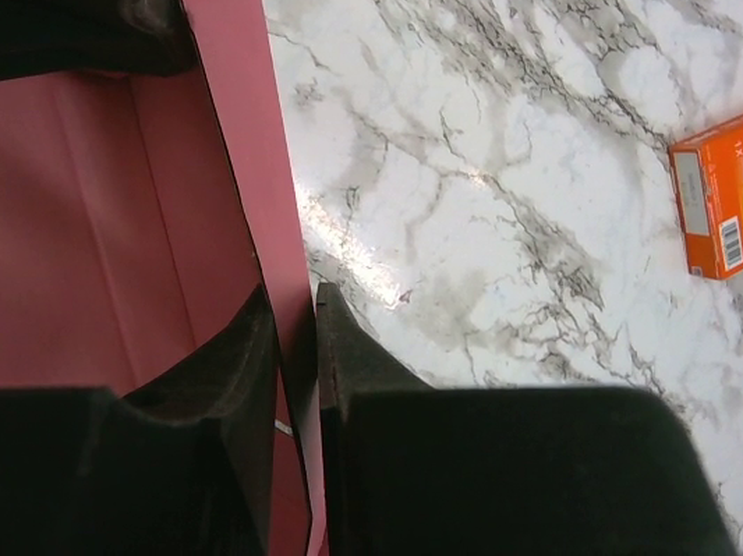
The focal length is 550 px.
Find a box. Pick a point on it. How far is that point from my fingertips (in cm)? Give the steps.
Where the fingertips would meet: pixel (299, 297), depth ≈ 14.9 cm
Box: pixel (715, 165), depth ≈ 36.3 cm
Ahead = object depth − fingertip depth = 36.3 − 14.9 = 21.4 cm
Right of the fingertips ≈ 27.0 cm
Down from the fingertips ≈ -5.9 cm
Straight-line distance = √(ahead² + right² + down²) = √(21.4² + 27.0² + (-5.9)²) = 35.0 cm
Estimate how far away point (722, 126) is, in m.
0.386
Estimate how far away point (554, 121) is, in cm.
34.6
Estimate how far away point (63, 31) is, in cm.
10.2
